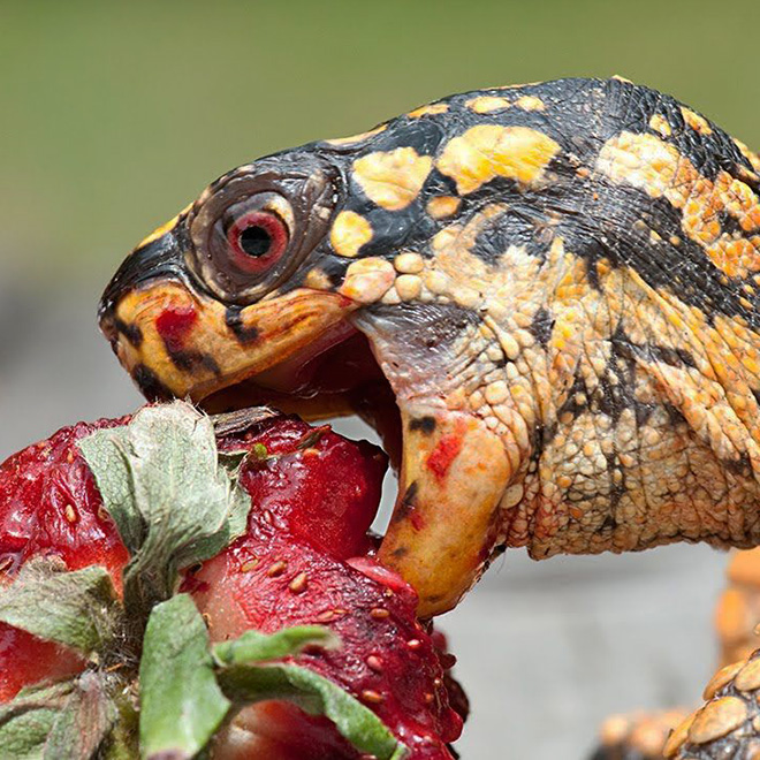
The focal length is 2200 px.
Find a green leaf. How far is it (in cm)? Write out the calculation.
Location: (165, 495)
Edge pixels: (156, 408), (174, 590)
Size in the image = √((174 − 156)² + (590 − 408)²) = 183 px
Physical size ≈ 1.5 cm
Distance from the camera = focal length × physical size ÷ size in the image = 2200 × 1.5 ÷ 183 = 18.0 cm
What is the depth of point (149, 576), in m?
0.18
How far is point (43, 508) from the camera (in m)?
0.19
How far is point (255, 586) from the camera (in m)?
0.18
